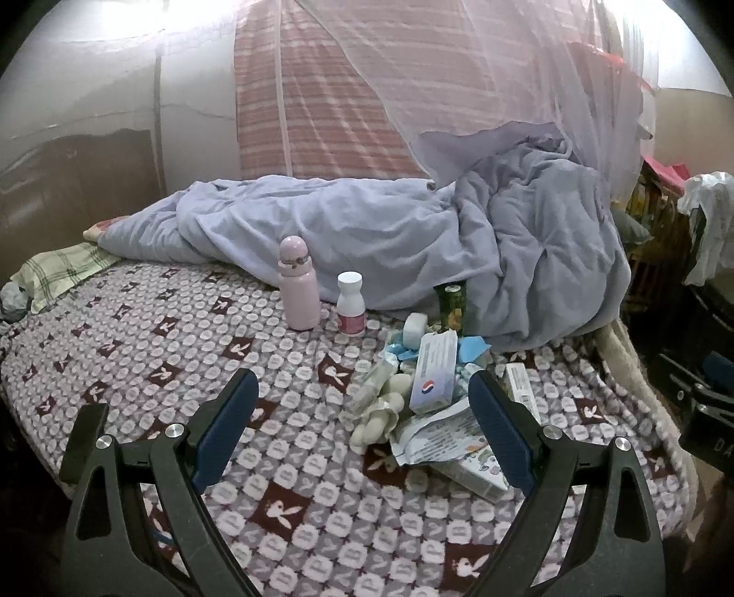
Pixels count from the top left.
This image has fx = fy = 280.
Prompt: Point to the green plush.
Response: I don't see the green plush anywhere in the frame.

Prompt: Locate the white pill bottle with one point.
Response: <351, 305>

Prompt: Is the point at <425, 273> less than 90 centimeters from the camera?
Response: Yes

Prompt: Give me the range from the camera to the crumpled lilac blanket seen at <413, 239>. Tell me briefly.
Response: 45.9 centimeters from the camera.

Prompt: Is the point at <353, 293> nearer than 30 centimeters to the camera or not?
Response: No

